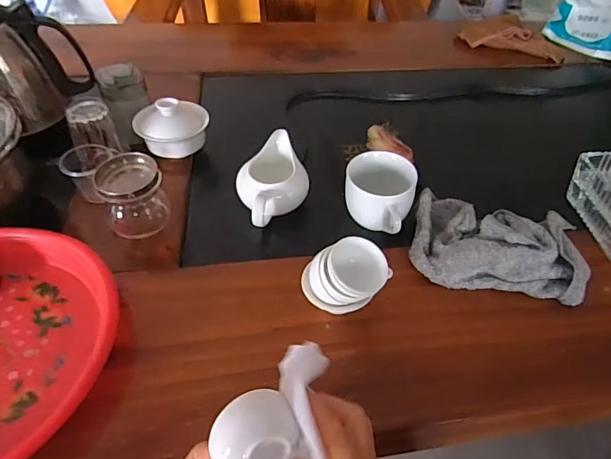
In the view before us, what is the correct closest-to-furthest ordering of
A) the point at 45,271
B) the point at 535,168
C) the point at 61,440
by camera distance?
the point at 61,440, the point at 45,271, the point at 535,168

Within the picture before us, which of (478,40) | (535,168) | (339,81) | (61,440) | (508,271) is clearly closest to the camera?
(61,440)

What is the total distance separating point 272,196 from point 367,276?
0.504ft

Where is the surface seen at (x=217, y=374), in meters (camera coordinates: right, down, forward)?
(-0.074, 0.126, 0.414)

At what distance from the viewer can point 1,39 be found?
579 millimetres

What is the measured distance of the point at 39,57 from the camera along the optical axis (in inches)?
24.12

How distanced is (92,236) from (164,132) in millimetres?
144

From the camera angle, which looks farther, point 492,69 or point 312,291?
point 492,69

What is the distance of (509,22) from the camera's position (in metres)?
0.81

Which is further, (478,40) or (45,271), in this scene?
(478,40)

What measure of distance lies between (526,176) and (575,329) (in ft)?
0.80

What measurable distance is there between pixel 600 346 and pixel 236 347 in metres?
0.34

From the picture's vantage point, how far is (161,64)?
76.7cm

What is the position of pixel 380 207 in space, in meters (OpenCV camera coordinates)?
(0.080, -0.023, 0.472)

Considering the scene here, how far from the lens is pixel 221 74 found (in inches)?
29.92

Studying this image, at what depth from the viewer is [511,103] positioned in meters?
0.72

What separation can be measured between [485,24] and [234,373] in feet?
2.53

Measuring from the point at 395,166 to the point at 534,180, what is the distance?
0.758ft

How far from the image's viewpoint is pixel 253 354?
421 mm

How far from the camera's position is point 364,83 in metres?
0.73

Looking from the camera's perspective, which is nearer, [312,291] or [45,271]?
[312,291]

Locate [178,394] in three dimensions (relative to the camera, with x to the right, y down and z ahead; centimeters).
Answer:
(-10.5, 14.0, 40.7)

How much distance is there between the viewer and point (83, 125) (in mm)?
550
